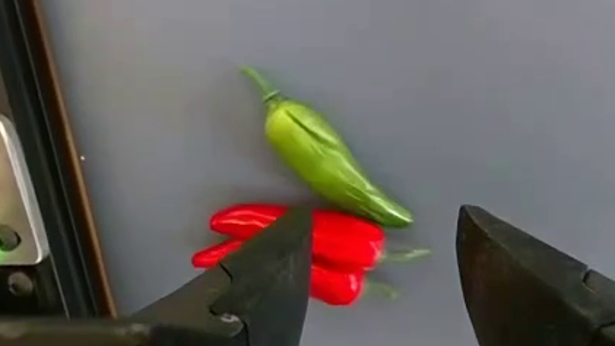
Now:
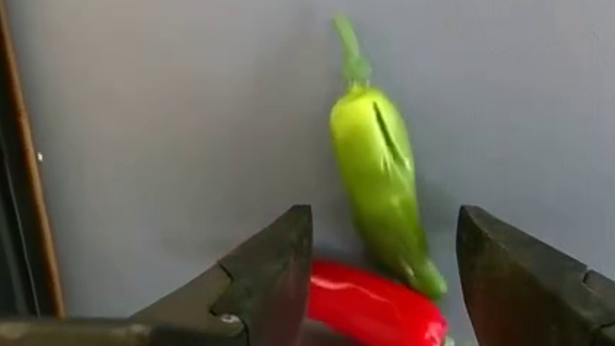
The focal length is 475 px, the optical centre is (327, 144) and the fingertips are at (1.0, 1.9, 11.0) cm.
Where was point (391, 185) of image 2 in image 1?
[327, 161]
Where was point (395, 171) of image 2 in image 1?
[327, 151]
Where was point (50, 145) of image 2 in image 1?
[89, 149]
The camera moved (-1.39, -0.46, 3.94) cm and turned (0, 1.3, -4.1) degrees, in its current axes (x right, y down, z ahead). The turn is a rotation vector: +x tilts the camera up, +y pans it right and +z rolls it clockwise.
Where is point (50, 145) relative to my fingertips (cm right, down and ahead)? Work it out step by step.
Same point in image 1: (89, 149)
Lens distortion: small
Without the rotation = (89, 149) rotated by (0, -1.3, 4.1) degrees = (76, 131)
Parallax in x = 76 − 50 = 26 px
Pixels from centre = 76 − 327 = -251 px
Depth = (focal length × move right − pixels from centre × move ahead) ÷ parallax = (475 × (-1.39) − (-251) × 3.94) ÷ 26 = (-660.25 − (-988.94)) ÷ 26 = 328.69 ÷ 26 = 12.6 cm
Right of the camera = (x − centre x) × depth ÷ focal length = (50 − 327) × 12.6 ÷ 475 = -7.3 cm
Down from the camera = (y − centre y) × depth ÷ focal length = (145 − 144) × 12.6 ÷ 475 = 0.0 cm
Offset = (right, down, depth) − fingertips = (-7.3, 0.0, 12.6) − (1.0, 1.9, 11.0) = (-8.3, -1.9, 1.6) cm
Would the fingertips close on that exact spot? no
